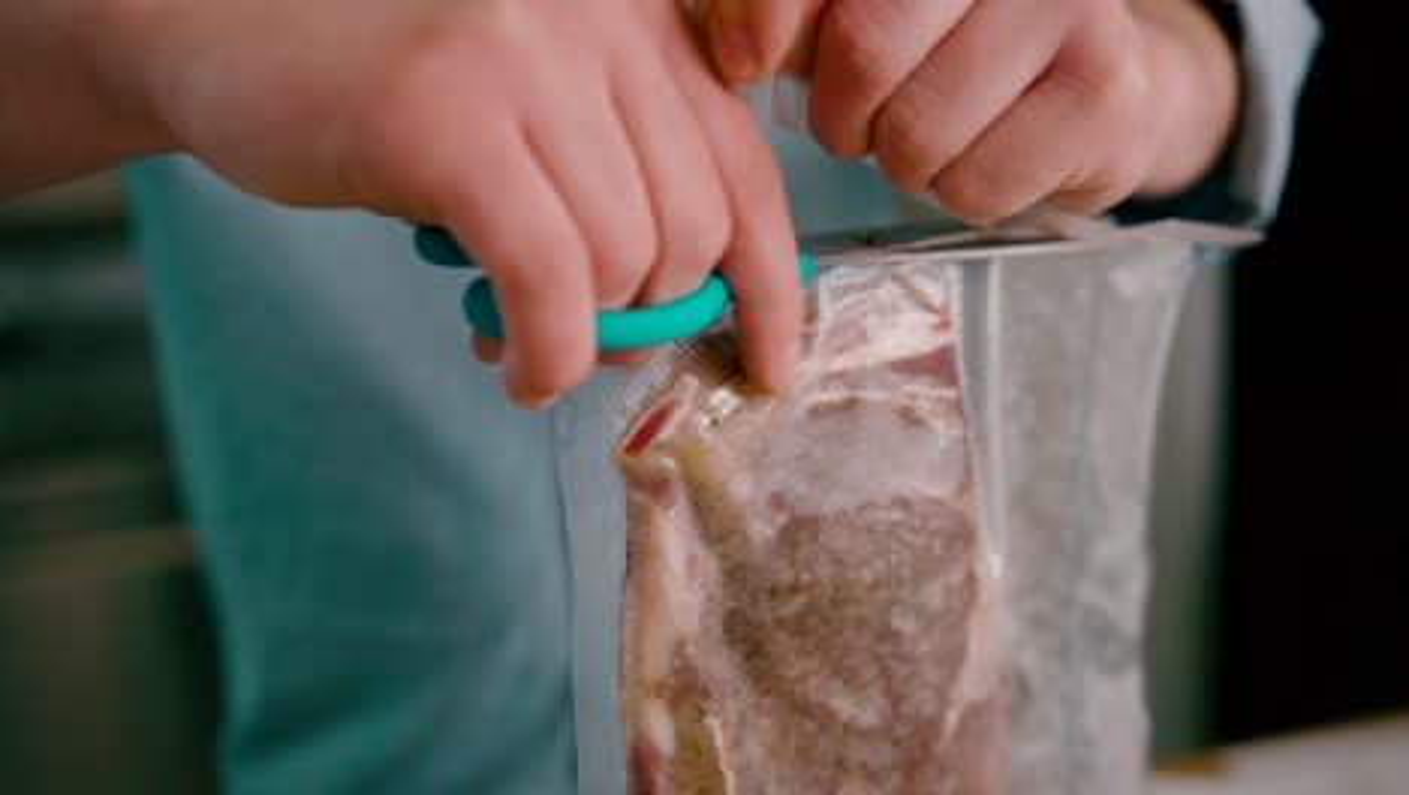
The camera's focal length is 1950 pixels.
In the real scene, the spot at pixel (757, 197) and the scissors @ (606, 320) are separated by 4.9 centimetres, point to point.
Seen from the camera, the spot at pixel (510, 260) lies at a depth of 43.3 centimetres.
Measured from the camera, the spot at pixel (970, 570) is 60.0 centimetres away.
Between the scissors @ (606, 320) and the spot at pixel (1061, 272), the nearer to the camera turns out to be the scissors @ (606, 320).
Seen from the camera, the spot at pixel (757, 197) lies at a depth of 48.1 centimetres.
